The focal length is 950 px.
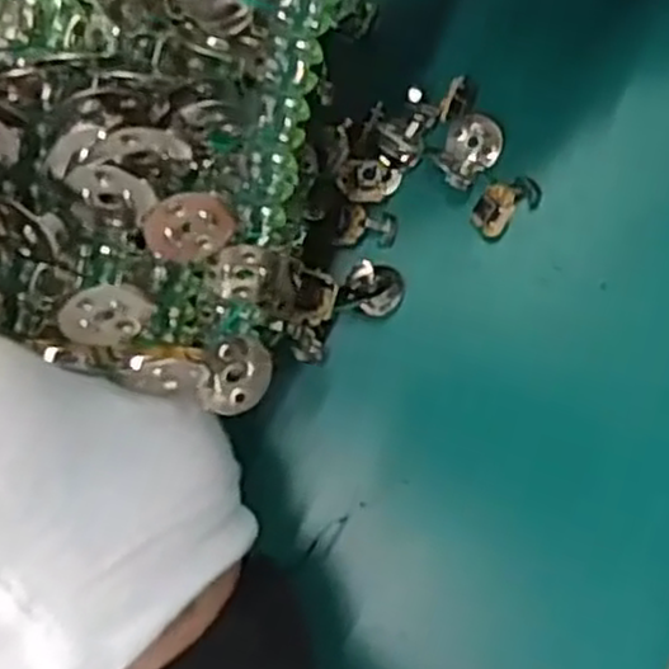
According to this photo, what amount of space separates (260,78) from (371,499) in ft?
1.13

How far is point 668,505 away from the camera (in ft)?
1.61

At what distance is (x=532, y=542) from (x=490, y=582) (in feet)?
0.10

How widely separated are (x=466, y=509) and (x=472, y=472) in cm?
1.9

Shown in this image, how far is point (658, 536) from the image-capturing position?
48.6 centimetres

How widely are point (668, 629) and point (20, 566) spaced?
38.4cm

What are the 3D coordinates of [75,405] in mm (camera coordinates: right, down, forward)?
(-44, 12, 167)

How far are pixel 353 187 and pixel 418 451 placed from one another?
0.27 meters

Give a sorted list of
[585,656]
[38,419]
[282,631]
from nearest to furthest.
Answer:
[38,419] → [282,631] → [585,656]

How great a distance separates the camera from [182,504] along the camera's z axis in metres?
0.18

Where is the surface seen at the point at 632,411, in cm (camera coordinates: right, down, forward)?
(16.0, 4.1, 50.5)

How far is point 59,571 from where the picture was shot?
0.517 ft

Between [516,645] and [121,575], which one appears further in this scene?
[516,645]

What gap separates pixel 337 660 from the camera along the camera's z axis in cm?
22.3

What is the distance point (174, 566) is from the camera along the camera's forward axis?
0.17 meters

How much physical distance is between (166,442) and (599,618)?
13.69 inches

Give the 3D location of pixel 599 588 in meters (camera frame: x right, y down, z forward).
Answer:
(0.130, 0.123, 0.473)

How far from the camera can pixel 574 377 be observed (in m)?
0.51

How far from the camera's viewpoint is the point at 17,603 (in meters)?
0.16

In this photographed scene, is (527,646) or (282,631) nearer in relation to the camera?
(282,631)

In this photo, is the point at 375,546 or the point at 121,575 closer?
the point at 121,575

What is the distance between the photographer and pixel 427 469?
19.45 inches

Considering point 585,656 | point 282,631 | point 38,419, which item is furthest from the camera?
point 585,656
